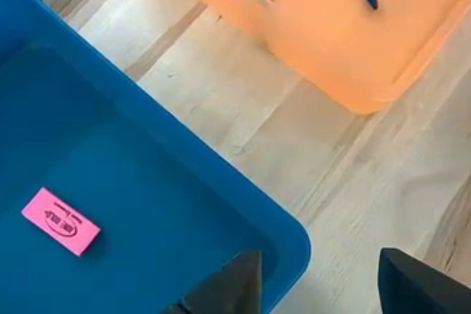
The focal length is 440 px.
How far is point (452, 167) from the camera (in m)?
0.303
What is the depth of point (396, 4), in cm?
32.5
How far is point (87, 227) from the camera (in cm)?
27.2
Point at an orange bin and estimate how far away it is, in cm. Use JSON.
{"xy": [360, 50], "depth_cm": 31.6}
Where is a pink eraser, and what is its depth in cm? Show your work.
Location: (51, 215)
Opposite edges: (32, 201), (90, 243)
Size in pixels = sqrt((90 - 32)^2 + (243 - 201)^2) = 72 px
Real size: about 4.7 cm
Depth = focal length * real size / size in pixels = 440 * 4.7 / 72 = 28.7 cm
